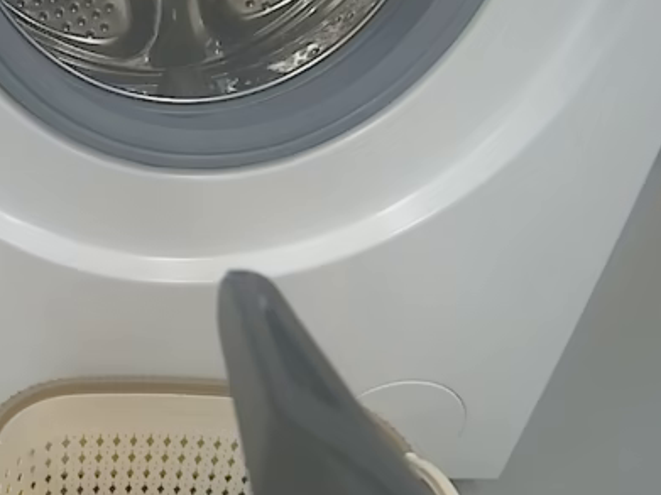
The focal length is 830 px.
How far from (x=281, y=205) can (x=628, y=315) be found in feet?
1.93

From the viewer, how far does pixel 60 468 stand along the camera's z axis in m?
0.59

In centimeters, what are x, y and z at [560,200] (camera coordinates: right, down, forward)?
(13.5, -3.1, 58.5)

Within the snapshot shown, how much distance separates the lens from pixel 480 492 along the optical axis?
30.11 inches

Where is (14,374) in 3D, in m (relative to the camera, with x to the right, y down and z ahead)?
(-0.217, 0.092, 0.569)

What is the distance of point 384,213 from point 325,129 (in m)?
0.07

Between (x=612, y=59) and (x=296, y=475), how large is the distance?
1.596 feet

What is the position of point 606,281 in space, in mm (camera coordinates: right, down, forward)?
(291, 33, 1079)

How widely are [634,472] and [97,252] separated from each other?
0.53 m

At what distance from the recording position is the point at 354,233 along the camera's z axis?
22.68 inches

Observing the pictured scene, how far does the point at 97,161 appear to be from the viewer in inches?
19.73

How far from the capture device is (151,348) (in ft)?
1.92

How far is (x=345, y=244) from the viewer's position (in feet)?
1.89

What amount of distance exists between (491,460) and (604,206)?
242 mm

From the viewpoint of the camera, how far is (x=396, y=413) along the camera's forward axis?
2.222 feet

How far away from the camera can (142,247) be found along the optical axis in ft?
1.80

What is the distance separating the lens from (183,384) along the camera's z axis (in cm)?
60.6
